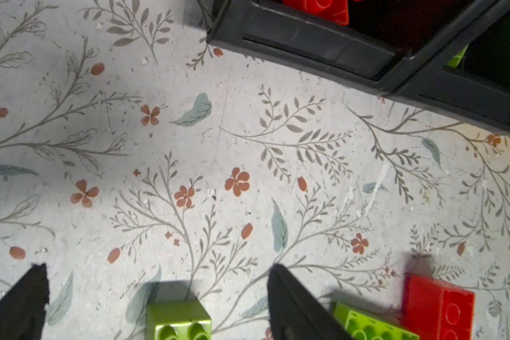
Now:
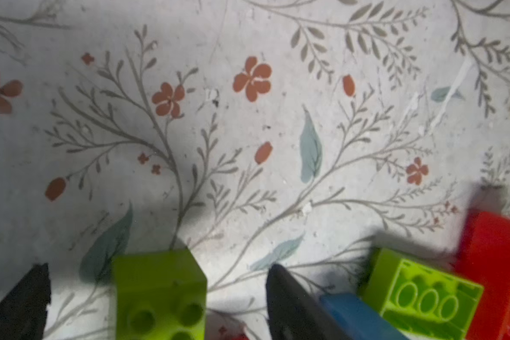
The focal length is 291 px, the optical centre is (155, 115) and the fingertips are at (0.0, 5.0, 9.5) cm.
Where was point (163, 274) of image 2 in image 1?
[182, 315]
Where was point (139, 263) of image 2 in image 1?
[165, 308]
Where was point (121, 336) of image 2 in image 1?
out of view
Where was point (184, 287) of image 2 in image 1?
[196, 323]
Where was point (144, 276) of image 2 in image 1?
[169, 316]
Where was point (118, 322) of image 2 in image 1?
out of view
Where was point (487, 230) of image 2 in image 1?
[418, 290]
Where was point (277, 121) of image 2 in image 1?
[254, 209]
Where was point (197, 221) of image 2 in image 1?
[204, 279]
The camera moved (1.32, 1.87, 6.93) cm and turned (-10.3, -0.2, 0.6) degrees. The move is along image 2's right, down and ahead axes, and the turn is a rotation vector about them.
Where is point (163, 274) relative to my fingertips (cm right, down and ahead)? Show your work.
Match in image 1: (182, 315)
Lens distortion: small, but non-square pixels can throw off triangulation
Depth by eye ~ 10.1 cm
Right of the camera ~ 0.3 cm
Down from the camera ~ 5.2 cm
Offset = (right, down, depth) - fingertips = (0.3, 5.2, 10.1) - (0.0, 5.0, 9.5) = (0.3, 0.2, 0.6) cm
Is that point where the fingertips would close? yes
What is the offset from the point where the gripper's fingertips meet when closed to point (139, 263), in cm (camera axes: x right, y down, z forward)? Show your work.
Match in image 1: (165, 308)
Lens distortion: small
With the camera's turn undone = (165, 308) rotated by (10.3, 0.2, -0.6) degrees = (167, 240)
Shift in x = 167 - 139 = 28 px
Pixels from centre = 167 - 155 = 12 px
Depth = (focal length * move right - pixels from centre * move ahead) / shift = (291 * 1.32 - 12 * 6.93) / 28 = (384.12 - 83.16) / 28 = 300.96 / 28 = 10.7 cm
Right of the camera ~ -0.6 cm
Down from the camera ~ 5.2 cm
Offset = (right, down, depth) - fingertips = (-0.6, 5.2, 10.7) - (0.0, 5.0, 9.5) = (-0.6, 0.2, 1.2) cm
Is that point where the fingertips would close? maybe
